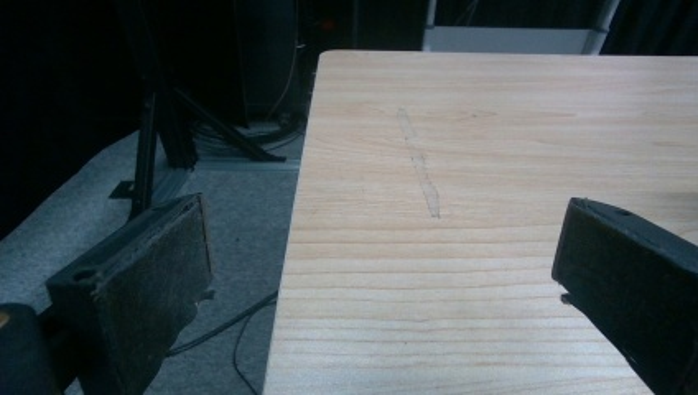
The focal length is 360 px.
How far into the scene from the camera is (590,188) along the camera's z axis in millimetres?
228

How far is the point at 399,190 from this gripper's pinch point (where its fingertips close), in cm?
11.3

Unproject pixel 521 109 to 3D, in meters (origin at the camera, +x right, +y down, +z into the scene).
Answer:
(0.156, -0.080, 0.323)

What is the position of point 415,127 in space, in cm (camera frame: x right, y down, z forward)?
(5.4, -5.8, 29.3)

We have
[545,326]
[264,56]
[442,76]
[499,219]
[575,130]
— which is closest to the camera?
[545,326]

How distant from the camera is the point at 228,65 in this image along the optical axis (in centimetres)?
131.3

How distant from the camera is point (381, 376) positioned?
0.132 m

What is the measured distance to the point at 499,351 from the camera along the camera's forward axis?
14.0 centimetres

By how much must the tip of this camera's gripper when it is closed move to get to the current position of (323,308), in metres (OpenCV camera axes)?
(-0.021, 0.041, 0.041)

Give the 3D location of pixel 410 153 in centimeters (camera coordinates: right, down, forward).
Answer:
(4.4, -3.2, 25.9)

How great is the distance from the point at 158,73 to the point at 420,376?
3.861ft

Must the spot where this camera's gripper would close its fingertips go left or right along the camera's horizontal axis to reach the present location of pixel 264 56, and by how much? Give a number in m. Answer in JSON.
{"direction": "left", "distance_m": 0.324}

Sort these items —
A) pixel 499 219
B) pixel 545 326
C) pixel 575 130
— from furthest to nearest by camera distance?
1. pixel 575 130
2. pixel 499 219
3. pixel 545 326

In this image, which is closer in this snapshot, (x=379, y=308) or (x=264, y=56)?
(x=379, y=308)

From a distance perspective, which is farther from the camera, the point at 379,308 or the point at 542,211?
the point at 542,211

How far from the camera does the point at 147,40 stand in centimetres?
99.5

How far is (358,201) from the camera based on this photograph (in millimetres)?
214

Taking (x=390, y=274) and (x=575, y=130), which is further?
(x=575, y=130)

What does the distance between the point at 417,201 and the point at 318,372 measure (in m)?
0.116

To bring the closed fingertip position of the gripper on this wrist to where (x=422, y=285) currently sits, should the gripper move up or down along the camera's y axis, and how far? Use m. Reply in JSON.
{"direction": "down", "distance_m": 0.033}

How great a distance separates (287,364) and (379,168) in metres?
0.143

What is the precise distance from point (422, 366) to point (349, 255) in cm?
6.3

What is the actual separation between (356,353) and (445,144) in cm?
18.1

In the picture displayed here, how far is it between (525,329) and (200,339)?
32.28 inches

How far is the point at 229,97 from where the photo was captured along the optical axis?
138.5cm

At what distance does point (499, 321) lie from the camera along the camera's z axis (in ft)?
0.494

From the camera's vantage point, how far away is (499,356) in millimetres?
138
